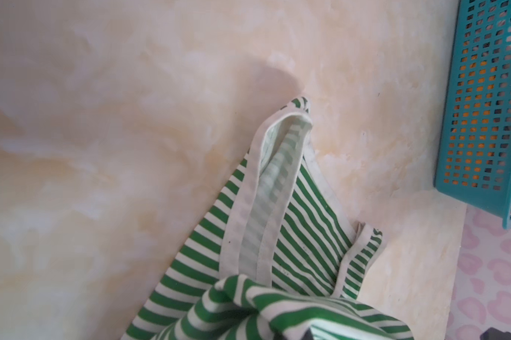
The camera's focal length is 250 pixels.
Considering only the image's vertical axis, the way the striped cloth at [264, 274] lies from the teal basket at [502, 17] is down.
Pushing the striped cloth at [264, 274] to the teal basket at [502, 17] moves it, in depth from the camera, farther
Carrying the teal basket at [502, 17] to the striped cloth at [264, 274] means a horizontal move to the left in the frame.
